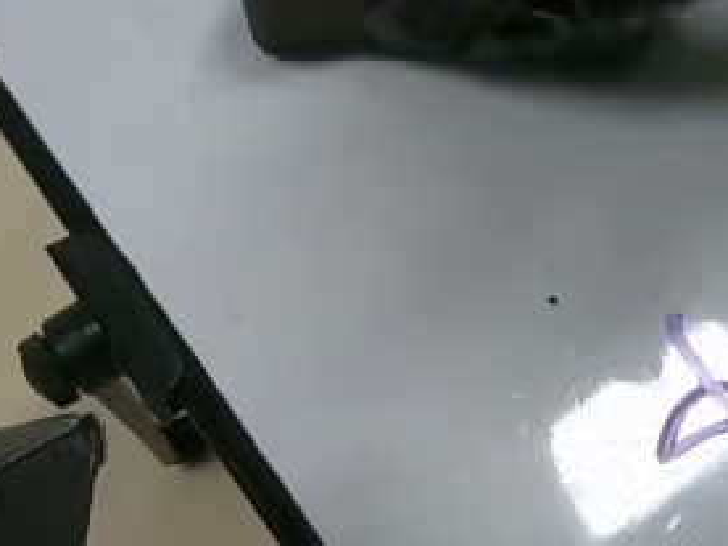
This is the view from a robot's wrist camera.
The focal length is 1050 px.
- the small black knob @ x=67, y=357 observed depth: 16.4 centimetres
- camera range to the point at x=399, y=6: 16.1 centimetres
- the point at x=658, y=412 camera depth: 14.7 centimetres
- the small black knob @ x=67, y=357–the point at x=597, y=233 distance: 8.5 centimetres
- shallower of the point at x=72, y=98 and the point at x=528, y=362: the point at x=528, y=362
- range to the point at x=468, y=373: 15.5 centimetres
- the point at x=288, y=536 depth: 15.0 centimetres
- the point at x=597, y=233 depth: 16.0 centimetres
